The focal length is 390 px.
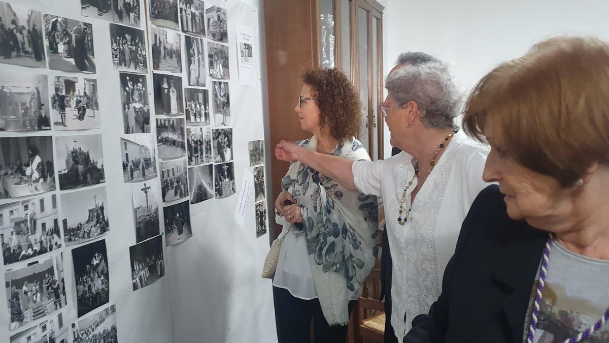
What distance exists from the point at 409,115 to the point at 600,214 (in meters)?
0.61

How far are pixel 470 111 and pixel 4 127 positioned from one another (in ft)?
3.06

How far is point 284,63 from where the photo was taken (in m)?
1.84

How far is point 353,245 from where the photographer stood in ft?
4.80

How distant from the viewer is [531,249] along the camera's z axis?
671mm

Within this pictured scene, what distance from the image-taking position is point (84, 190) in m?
0.99

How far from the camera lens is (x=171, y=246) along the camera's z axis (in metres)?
1.31

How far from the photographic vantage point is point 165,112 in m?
1.24

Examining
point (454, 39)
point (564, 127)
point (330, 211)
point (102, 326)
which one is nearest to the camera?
point (564, 127)

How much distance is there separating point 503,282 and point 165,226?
3.28 ft

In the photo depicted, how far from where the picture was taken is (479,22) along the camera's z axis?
3508 mm

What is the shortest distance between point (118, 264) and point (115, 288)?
7 cm

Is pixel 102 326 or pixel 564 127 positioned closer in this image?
pixel 564 127

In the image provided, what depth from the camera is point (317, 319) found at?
148 cm

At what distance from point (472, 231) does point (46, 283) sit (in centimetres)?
97

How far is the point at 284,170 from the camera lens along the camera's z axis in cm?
189

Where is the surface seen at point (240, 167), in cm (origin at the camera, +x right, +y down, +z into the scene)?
(-27, -2, 167)

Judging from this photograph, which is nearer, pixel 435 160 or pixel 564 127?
pixel 564 127

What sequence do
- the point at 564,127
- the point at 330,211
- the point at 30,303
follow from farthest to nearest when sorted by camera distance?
the point at 330,211 > the point at 30,303 > the point at 564,127

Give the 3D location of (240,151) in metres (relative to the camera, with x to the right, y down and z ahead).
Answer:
(-0.27, -0.09, 1.66)

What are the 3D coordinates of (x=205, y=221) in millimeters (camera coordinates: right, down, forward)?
(-375, 189, 1470)

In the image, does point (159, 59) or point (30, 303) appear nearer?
point (30, 303)

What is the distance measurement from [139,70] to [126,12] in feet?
0.52
